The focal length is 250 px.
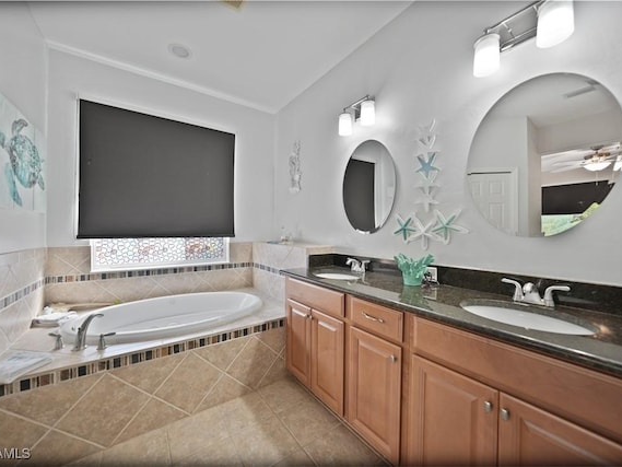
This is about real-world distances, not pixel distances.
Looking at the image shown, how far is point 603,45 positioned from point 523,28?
1.21 ft

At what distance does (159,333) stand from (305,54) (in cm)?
253

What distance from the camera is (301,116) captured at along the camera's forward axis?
112 inches

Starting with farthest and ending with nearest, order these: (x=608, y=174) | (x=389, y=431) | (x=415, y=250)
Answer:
1. (x=415, y=250)
2. (x=389, y=431)
3. (x=608, y=174)

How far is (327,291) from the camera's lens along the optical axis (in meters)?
1.66

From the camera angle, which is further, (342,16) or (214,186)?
(214,186)

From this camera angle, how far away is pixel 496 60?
1.31 metres

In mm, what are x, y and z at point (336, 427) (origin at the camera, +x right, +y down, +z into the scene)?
(158, 1242, 1612)

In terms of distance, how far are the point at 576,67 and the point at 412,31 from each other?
41.1 inches

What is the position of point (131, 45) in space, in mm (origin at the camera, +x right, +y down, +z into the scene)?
(-1533, -1602, 2101)

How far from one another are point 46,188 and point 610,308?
365 cm

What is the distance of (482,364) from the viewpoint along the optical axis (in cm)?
95

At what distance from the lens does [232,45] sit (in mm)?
2102

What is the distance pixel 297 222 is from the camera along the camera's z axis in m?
2.92

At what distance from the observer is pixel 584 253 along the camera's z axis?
1.12 m

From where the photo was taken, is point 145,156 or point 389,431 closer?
point 389,431

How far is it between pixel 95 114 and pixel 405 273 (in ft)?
9.75

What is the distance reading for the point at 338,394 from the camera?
1587 mm

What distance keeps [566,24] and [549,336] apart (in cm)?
129

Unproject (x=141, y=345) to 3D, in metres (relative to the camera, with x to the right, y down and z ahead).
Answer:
(-1.09, 0.72, 1.58)

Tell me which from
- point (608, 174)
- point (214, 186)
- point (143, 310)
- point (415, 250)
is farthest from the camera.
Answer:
point (214, 186)

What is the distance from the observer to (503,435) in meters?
0.89
